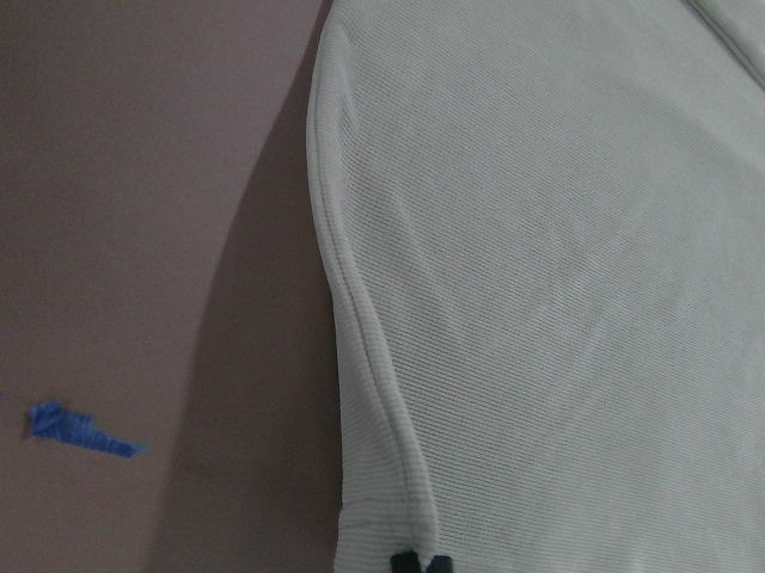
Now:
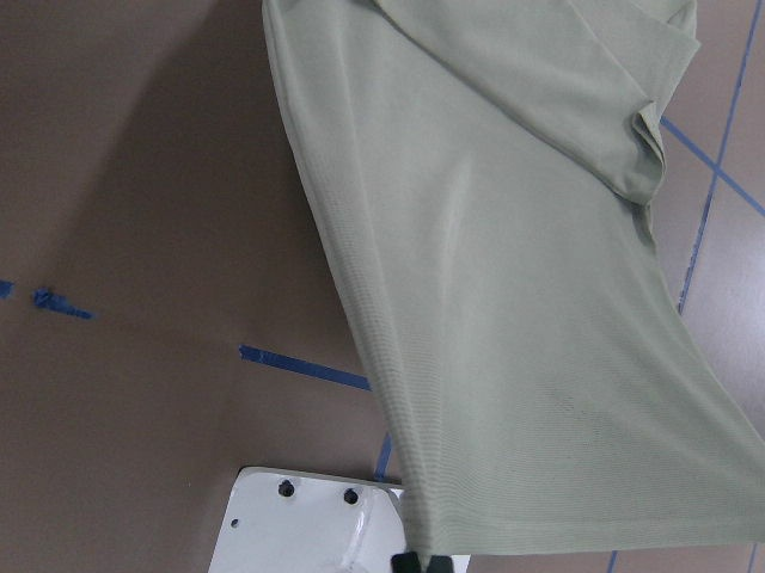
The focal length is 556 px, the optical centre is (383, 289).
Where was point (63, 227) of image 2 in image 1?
[95, 291]
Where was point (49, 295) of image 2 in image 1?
[62, 413]
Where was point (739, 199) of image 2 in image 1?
out of view
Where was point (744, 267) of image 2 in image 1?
out of view
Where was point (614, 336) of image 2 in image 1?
out of view
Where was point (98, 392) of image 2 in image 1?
out of view
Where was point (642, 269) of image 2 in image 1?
out of view
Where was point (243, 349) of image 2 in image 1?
hidden
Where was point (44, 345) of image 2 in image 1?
[47, 509]
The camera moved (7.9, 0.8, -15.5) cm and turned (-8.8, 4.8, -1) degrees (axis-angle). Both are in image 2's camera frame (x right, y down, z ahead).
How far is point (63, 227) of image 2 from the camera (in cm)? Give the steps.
Match in image 1: (95, 291)
Lens distortion: small
Without the rotation = (95, 291) rotated by (8.8, -4.8, 1) degrees = (30, 197)
Shift in x = 30 - 63 = -33 px
Pixels from centre = 30 - 383 = -353 px
Depth = (focal length * move right - pixels from centre * move ahead) / shift = (556 * 7.9 - (-353) * (-15.5)) / (-33) = (4392.4 - 5471.5) / (-33) = -1079.1 / (-33) = 32.7 cm
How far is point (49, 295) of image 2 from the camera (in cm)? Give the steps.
Match in image 1: (62, 413)
Lens distortion: small
Without the rotation = (62, 413) rotated by (8.8, -4.8, 1) degrees = (3, 324)
Shift in x = 3 - 49 = -46 px
Pixels from centre = 3 - 383 = -380 px
Depth = (focal length * move right - pixels from centre * move ahead) / shift = (556 * 7.9 - (-380) * (-15.5)) / (-46) = (4392.4 - 5890) / (-46) = -1497.6 / (-46) = 32.6 cm
